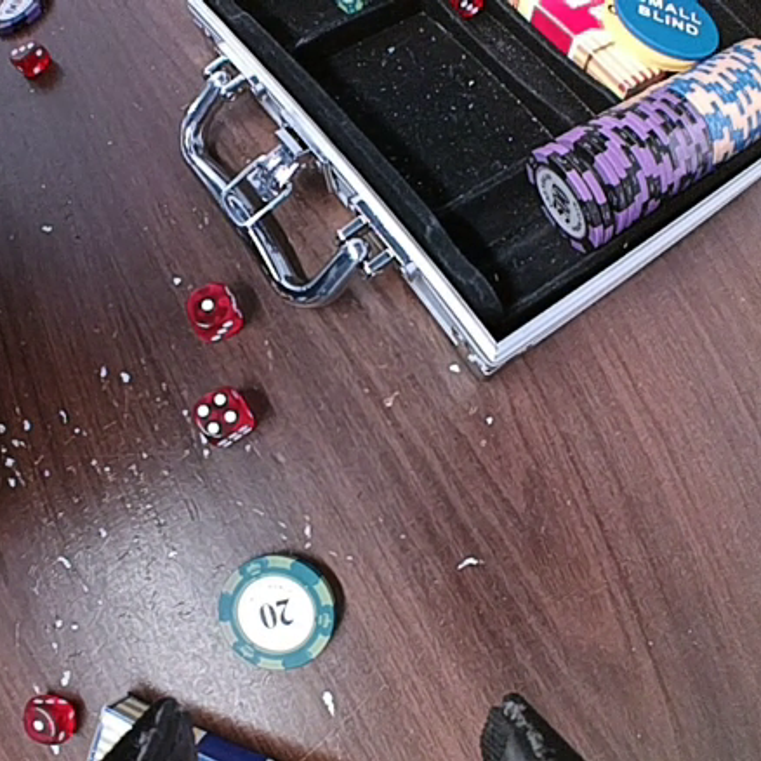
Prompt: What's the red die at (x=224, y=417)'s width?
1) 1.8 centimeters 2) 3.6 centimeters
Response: 1)

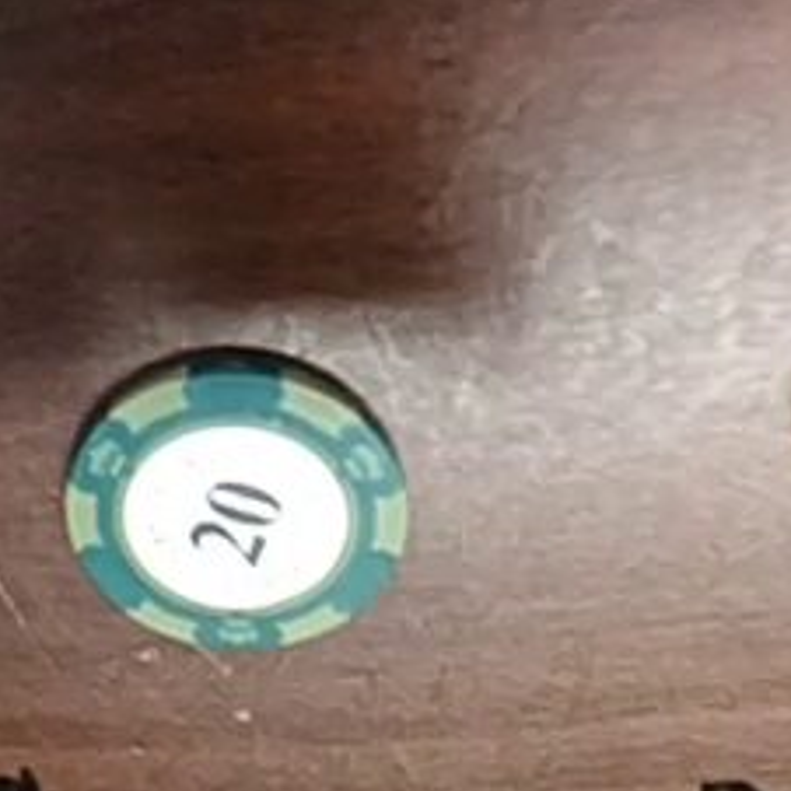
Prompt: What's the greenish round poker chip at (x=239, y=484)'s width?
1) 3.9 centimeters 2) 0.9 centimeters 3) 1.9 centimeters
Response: 1)

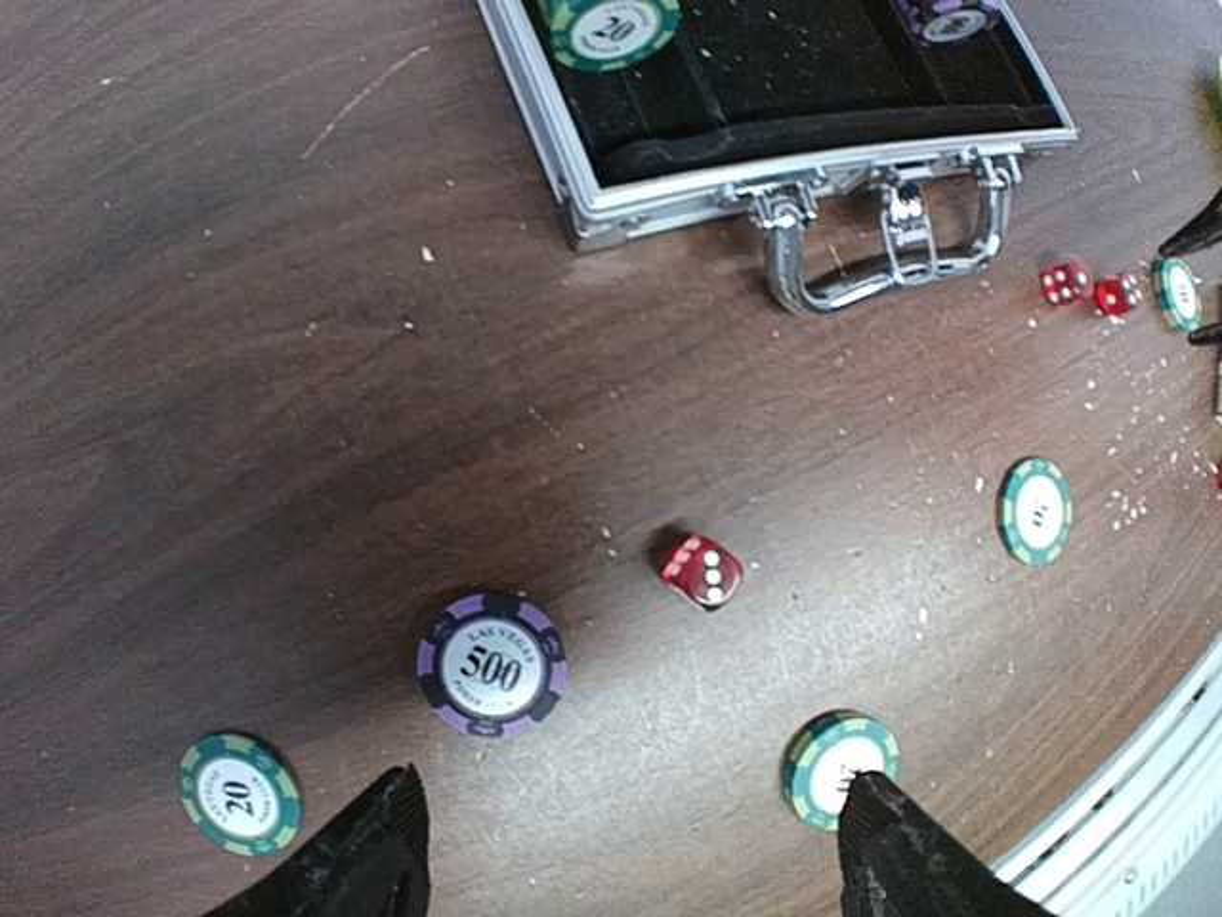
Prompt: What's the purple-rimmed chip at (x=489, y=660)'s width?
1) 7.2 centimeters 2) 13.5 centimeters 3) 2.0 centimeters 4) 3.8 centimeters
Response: 4)

